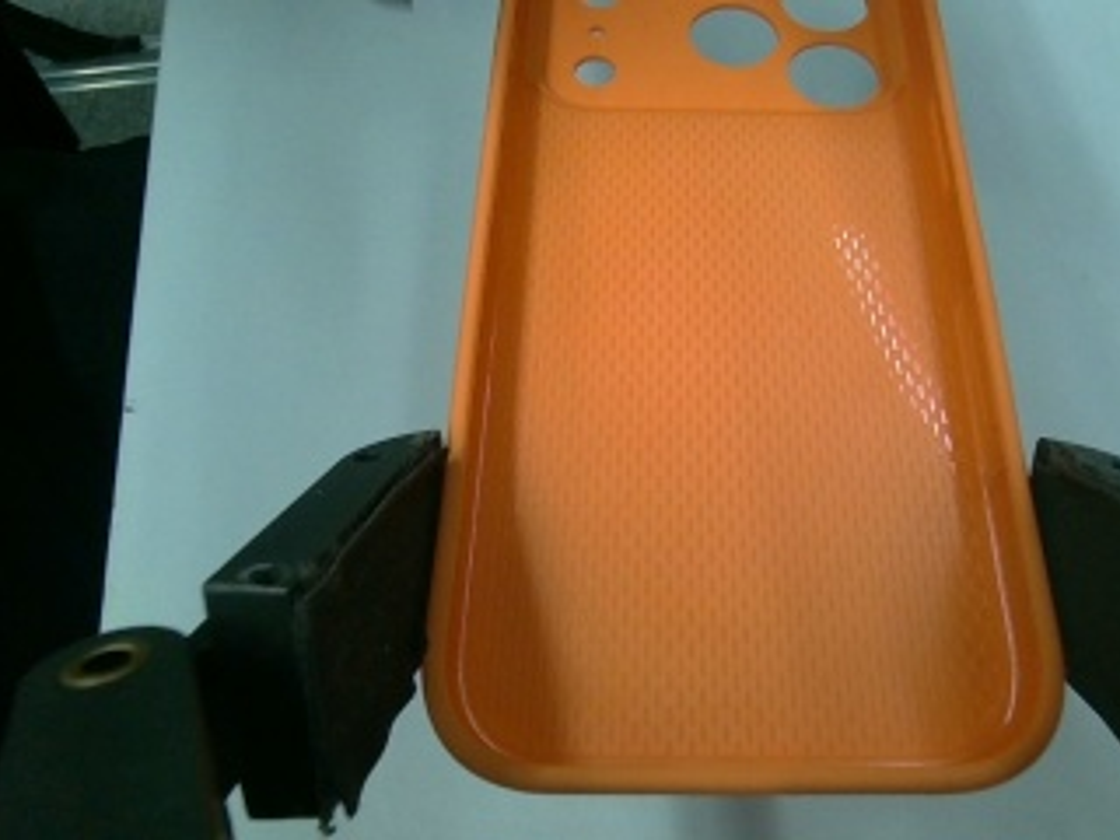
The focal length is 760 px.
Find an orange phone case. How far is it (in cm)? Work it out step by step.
Position in the image: (740, 435)
Endpoints: (456, 397), (1009, 397)
Size in pixels = 1009 - 456 = 553 px
Real size ~ 6.8 cm
Depth = focal length * real size / size in pixels = 760 * 6.8 / 553 = 9.3 cm
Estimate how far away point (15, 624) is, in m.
0.226
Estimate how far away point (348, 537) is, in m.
0.067
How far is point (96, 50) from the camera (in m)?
0.881
